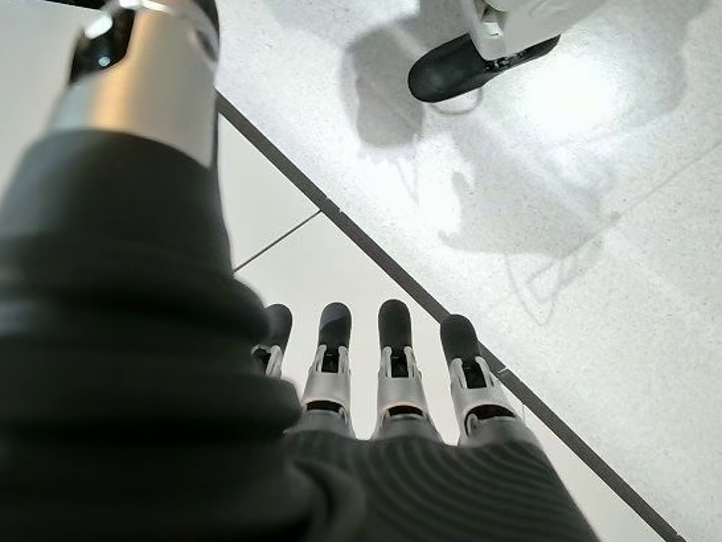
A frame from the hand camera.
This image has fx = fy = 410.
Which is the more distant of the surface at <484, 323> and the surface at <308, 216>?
the surface at <484, 323>
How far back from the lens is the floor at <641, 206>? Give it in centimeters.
56.1 centimetres
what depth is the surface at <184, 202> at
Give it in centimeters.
5.5 centimetres
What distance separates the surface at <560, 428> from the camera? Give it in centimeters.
72.5 centimetres
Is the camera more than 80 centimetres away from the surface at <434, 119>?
no
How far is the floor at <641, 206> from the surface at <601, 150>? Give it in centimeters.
9.4 centimetres
